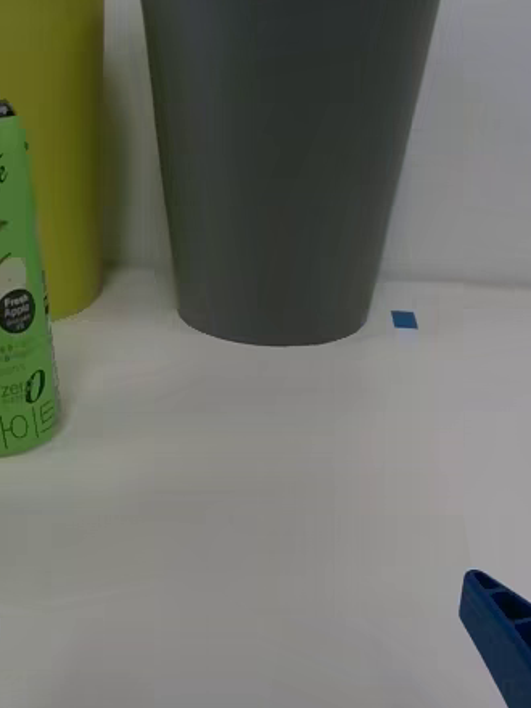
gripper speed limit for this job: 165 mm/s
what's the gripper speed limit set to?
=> it's set to 165 mm/s.
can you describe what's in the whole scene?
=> a large dark gray container stands on a white surface against a white wall, with a yellow container to its left. a green can or bottle with printed text is partly cut off at the left edge, and there's a small blue square near the wall. part of a blue gripper finger shows at the bottom right.
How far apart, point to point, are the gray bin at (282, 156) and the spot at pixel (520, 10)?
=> Approximately 26.4 cm
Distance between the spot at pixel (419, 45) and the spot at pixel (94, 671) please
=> Approximately 38.6 cm
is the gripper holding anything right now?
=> no, it doesn't look like the gripper is holding or touching anything.
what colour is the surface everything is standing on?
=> it's white.
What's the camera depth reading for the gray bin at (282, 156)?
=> Approximately 40.2 cm
